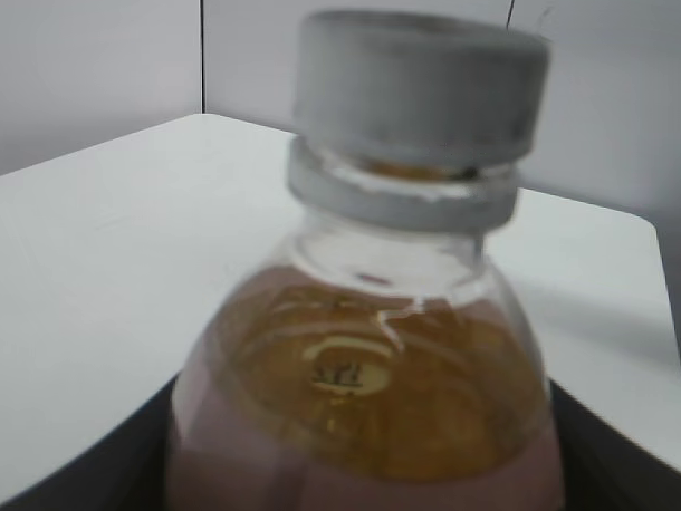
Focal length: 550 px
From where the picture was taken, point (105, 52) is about 24.9 inches away.
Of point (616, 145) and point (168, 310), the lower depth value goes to point (168, 310).
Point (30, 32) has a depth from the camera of 21.9 inches.
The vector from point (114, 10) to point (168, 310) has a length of 17.1 inches.
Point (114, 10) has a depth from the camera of 24.5 inches.
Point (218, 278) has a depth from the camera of 15.7 inches.
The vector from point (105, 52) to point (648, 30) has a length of 22.7 inches.
